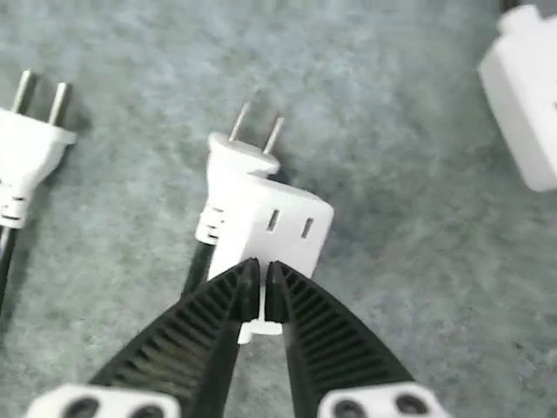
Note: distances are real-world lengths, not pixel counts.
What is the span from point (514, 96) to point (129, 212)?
0.142 metres

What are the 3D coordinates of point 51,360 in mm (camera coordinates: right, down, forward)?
(-90, 63, 161)

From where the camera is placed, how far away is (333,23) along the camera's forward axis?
144 mm

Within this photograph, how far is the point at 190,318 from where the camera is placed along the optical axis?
0.099 meters

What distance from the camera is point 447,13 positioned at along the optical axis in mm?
143

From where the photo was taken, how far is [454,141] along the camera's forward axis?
149 millimetres

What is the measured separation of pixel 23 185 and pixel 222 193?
0.073 metres

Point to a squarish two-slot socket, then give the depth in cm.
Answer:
(283, 222), 13.9 cm

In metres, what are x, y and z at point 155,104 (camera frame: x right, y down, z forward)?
(-0.046, -0.038, 0.152)

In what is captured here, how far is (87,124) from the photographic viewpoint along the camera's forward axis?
0.500 ft

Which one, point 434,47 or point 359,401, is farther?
point 434,47

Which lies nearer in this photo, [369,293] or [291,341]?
[291,341]

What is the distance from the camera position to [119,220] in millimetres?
154

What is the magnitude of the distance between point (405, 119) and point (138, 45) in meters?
0.104

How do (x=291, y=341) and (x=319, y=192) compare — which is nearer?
(x=291, y=341)

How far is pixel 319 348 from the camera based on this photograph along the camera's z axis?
0.091 meters

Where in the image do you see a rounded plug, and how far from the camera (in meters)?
[235, 162], 0.141 meters

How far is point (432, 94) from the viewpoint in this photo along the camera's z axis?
0.147 metres

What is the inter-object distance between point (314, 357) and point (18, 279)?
0.129 m
